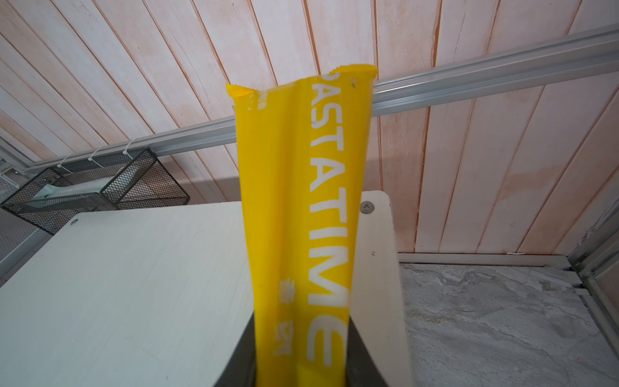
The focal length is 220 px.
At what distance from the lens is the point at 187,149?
390 millimetres

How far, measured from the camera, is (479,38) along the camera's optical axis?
0.240m

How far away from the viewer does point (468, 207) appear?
39.9 centimetres

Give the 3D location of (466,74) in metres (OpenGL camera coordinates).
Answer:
(0.187, 0.116, -0.233)

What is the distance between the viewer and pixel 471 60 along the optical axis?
0.243 meters

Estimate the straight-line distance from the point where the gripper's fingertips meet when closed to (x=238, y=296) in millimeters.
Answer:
98

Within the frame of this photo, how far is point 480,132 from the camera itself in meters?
0.307

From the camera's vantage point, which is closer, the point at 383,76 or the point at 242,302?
the point at 242,302

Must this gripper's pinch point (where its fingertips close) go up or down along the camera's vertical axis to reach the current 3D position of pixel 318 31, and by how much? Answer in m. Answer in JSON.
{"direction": "up", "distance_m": 0.236}

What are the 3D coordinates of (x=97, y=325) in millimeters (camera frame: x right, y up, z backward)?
(-184, -119, -201)

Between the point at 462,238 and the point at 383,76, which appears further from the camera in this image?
the point at 462,238

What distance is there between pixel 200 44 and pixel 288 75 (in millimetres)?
132

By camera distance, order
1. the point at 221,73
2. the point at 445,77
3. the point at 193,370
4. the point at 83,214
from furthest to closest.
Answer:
the point at 83,214
the point at 221,73
the point at 445,77
the point at 193,370

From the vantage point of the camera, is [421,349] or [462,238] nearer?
[421,349]

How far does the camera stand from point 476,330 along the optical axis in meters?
0.378

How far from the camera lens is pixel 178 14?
0.289 meters

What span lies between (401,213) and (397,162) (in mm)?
127

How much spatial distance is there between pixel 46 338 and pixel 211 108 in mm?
330

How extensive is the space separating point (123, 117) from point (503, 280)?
793 mm

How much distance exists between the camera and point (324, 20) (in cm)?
26.1

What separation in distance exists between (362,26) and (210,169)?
372 mm

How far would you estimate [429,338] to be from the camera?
38.9 centimetres

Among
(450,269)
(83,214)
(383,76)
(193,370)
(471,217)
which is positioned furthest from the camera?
(450,269)

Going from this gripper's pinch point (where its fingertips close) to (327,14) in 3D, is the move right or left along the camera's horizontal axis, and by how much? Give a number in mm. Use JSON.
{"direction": "right", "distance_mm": 41}

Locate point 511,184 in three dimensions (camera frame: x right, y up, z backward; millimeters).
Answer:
(354, 8, -351)

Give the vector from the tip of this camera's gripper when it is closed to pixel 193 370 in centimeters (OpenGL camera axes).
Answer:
(-6.8, -6.7, -5.5)

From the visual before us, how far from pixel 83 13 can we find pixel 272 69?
0.926 feet
